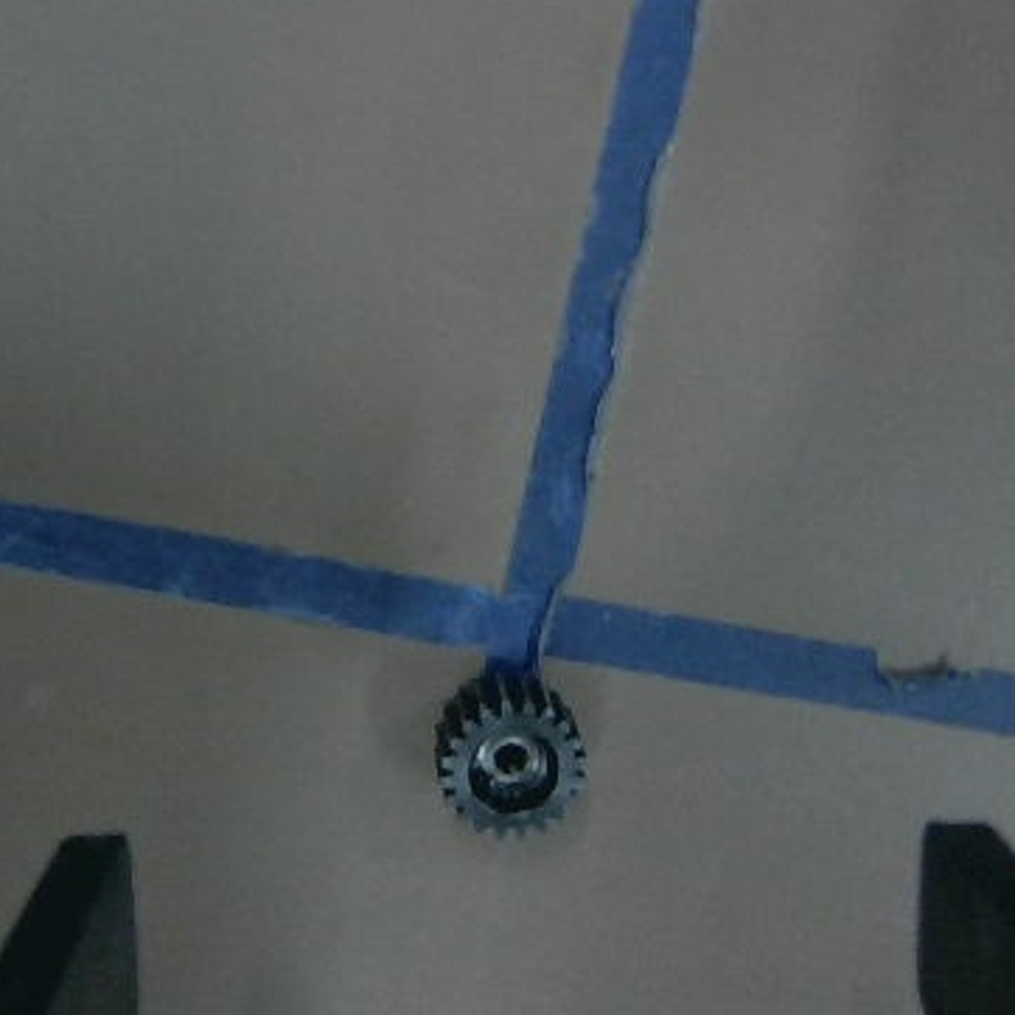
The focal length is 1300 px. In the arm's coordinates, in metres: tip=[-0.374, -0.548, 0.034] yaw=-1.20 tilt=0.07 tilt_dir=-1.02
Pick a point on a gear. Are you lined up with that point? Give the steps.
Gear: at (506, 736)
Going straight down, the gripper lands at: (489, 763)
Gap right in the image ≈ 0.003 m
Gap up in the image ≈ 0.004 m
Image right, in the arm's axes = (cos(yaw), sin(yaw)) = (cos(-1.20), sin(-1.20)) = (0.362, -0.932)
Image up, in the arm's axes = (-sin(yaw), cos(yaw)) = (0.932, 0.362)
Move = gap right × image right + gap up × image up = 0.003 × (0.362, -0.932) + 0.004 × (0.932, 0.362) = (0.005, -0.001) m
Goal = tip + move = (-0.374, -0.548) + (0.005, -0.001) = (-0.369, -0.549) m
Length of the move = √(0.005² + (-0.001)²) = 0.005 m
Lined up (within 0.02 m)? 0.005 < 0.02, so yes
